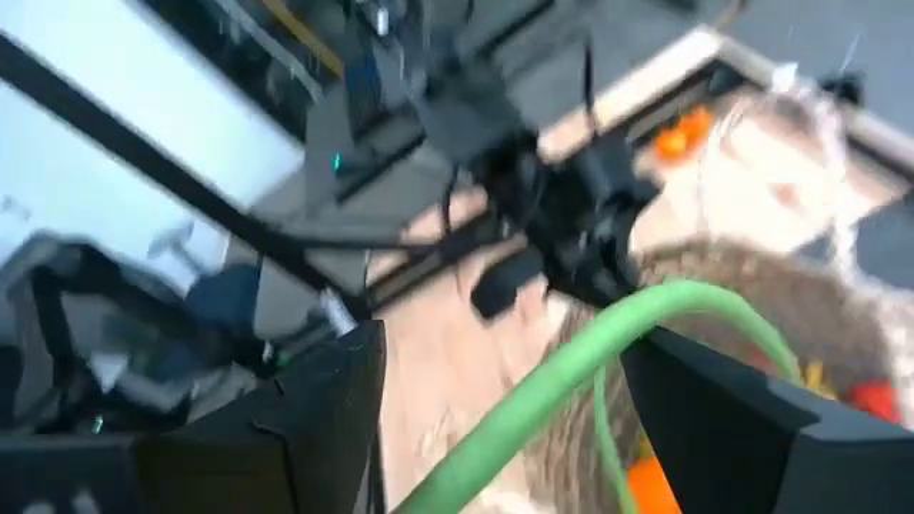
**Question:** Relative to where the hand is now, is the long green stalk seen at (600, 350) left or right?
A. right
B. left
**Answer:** A

